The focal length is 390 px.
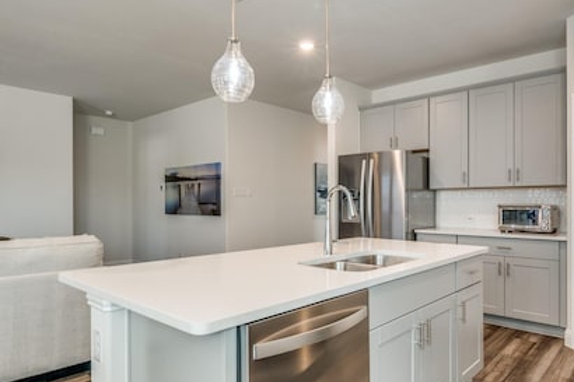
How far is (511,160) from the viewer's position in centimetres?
363

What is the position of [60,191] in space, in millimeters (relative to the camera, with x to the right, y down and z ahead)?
(-2930, 11, 5352)

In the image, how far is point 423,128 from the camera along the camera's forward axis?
4.26 meters

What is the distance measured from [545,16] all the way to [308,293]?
9.88 ft

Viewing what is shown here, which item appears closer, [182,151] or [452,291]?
[452,291]

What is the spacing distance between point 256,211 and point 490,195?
2.96 meters

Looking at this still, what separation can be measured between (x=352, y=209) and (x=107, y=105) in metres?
5.04

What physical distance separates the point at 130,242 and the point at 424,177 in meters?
5.17

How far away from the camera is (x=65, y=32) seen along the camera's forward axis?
11.2 ft

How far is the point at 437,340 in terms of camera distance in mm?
1925

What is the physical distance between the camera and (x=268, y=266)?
6.11 feet

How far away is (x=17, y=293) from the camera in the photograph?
8.16 ft

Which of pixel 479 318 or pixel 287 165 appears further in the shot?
pixel 287 165

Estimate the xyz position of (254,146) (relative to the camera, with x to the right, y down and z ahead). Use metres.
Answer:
(-0.43, -0.61, 5.48)

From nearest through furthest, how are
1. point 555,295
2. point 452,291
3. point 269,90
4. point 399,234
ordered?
point 452,291 → point 555,295 → point 399,234 → point 269,90

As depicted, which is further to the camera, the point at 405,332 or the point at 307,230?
the point at 307,230

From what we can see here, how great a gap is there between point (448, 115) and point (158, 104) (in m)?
4.04

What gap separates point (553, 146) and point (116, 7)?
148 inches

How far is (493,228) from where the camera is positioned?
400 centimetres

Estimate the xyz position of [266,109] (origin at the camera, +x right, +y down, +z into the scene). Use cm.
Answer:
(-26, -114, 563)

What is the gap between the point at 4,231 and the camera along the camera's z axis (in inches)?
194

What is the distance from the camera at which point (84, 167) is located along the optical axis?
256 inches

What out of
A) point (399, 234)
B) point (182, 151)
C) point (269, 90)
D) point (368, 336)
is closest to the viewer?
point (368, 336)
